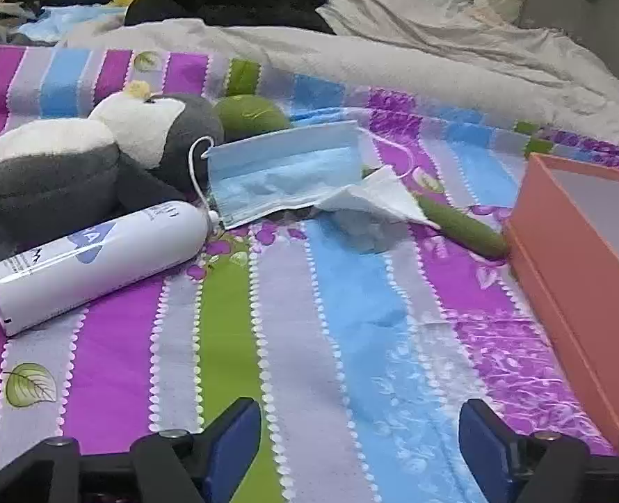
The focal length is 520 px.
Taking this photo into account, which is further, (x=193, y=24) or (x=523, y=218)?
(x=193, y=24)

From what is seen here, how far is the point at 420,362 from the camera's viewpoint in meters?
0.403

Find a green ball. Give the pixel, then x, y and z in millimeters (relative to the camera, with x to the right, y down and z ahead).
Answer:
[250, 117], at (-83, -182, 692)

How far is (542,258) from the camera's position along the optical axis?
0.474 m

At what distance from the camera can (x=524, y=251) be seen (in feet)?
1.677

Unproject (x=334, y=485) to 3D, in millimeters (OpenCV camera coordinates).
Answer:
(14, 147, 306)

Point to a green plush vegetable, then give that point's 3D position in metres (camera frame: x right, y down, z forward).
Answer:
(467, 226), at (0.174, -0.029, 0.559)

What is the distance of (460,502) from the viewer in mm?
295

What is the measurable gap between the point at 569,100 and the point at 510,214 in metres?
0.525

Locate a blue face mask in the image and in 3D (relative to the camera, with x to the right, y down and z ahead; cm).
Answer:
[286, 173], at (-2.6, -8.4, 55.6)

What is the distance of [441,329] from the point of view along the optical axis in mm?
436

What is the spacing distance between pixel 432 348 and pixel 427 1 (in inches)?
41.71

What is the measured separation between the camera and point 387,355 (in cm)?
40.5

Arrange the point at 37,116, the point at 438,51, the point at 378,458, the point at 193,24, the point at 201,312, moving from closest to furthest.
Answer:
the point at 378,458, the point at 201,312, the point at 37,116, the point at 193,24, the point at 438,51

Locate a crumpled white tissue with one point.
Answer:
(375,193)

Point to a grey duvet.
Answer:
[431, 48]

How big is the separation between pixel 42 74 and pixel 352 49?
1.691 feet

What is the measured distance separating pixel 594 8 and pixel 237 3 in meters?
1.844

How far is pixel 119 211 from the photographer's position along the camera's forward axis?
0.505 metres

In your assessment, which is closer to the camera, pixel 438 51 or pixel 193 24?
pixel 193 24

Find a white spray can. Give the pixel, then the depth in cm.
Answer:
(98, 266), 41.0 cm

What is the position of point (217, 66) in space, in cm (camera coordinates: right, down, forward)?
(-14.4, -28.3, 75.5)

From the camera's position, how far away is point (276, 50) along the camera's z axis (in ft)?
2.831
